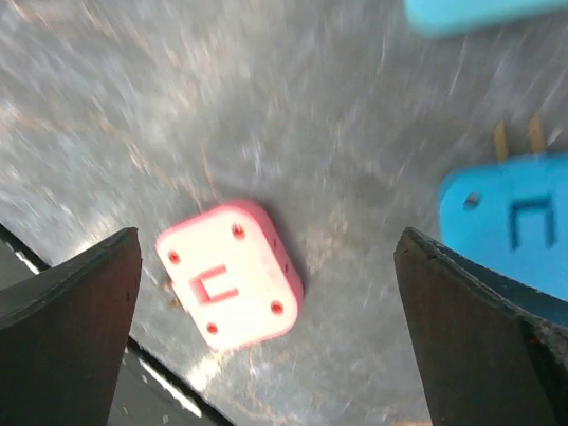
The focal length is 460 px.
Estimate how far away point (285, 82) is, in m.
0.20
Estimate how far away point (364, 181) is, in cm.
19.9
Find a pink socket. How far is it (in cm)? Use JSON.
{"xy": [223, 253], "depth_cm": 20.8}
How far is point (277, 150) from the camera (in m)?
0.20
